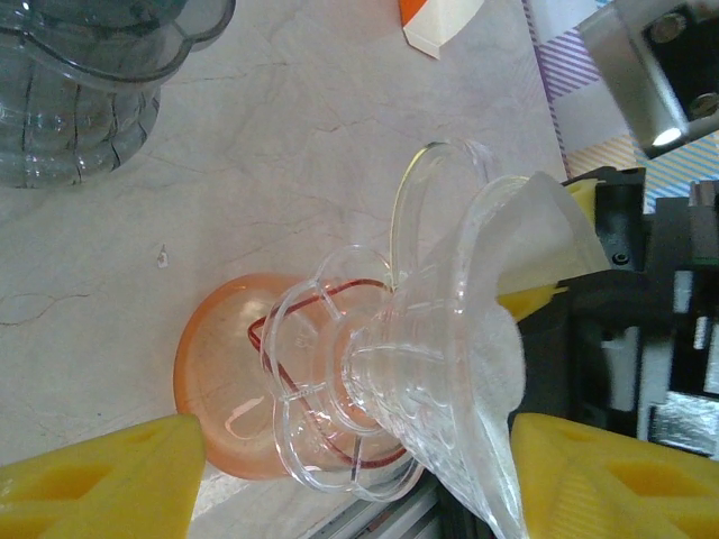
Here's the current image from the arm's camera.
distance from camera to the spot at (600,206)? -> It's roughly 17.4 centimeters from the lens.
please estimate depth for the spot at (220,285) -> That's 23.4 centimeters.
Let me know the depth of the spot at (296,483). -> 24.3 centimeters or so.
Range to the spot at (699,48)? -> Roughly 10.0 centimeters from the viewpoint.
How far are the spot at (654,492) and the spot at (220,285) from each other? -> Around 20.4 centimeters.
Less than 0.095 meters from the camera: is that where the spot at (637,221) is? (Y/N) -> N
